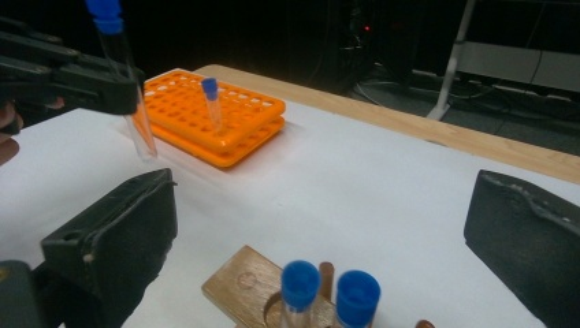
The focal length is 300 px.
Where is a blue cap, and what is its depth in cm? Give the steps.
Location: (359, 289)
Edge pixels: (337, 298), (378, 298)
Size in pixels = 378 - 337 = 41 px
Physical size ≈ 1.5 cm
Distance = focal length × physical size / size in pixels = 300 × 1.5 / 41 = 11.0 cm
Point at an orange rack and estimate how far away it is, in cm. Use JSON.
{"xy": [182, 126], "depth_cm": 37.0}
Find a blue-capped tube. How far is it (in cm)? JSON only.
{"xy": [137, 123], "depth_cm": 19.5}
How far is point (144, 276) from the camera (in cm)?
7.1
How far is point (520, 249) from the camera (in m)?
0.069
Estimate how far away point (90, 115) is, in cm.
50.4
